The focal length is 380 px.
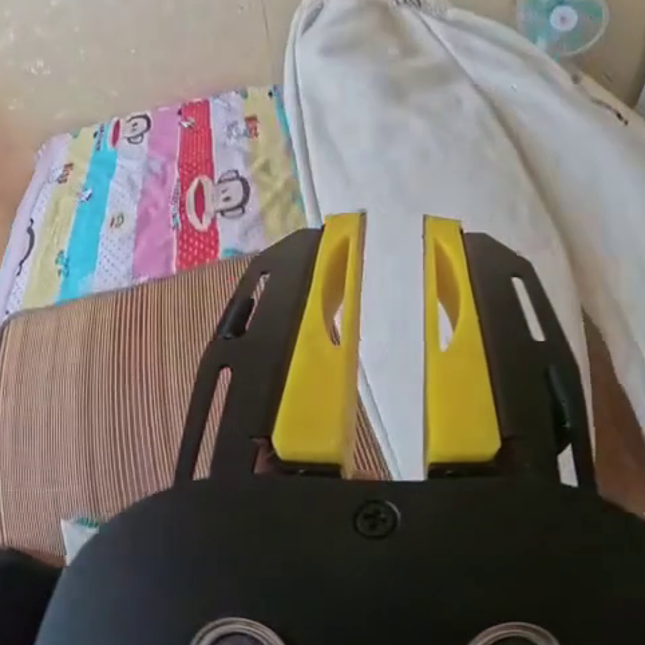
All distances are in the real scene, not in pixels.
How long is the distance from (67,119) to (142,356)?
1.182m

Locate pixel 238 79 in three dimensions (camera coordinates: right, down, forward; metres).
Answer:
(-0.376, -0.936, 1.288)

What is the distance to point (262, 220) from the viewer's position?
0.962 meters

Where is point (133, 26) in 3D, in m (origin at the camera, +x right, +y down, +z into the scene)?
(-0.762, -1.001, 1.014)

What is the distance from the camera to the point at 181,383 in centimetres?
78.3

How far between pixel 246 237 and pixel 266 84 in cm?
83.2

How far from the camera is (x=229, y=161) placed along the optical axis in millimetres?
1084

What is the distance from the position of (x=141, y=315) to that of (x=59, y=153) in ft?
3.088

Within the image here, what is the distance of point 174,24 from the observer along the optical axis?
1.049m

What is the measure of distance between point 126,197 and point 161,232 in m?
0.226

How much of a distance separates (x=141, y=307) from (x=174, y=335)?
0.415 feet

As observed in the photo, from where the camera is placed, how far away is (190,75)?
1.233 m

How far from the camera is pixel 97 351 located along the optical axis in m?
0.823

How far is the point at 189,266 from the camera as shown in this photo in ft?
3.015

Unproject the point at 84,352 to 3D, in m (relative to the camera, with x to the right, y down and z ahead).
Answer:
(-0.561, 0.097, 0.823)

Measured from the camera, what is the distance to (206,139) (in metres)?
1.148

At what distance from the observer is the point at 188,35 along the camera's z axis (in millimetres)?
1096

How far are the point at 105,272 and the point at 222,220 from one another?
35.5 centimetres
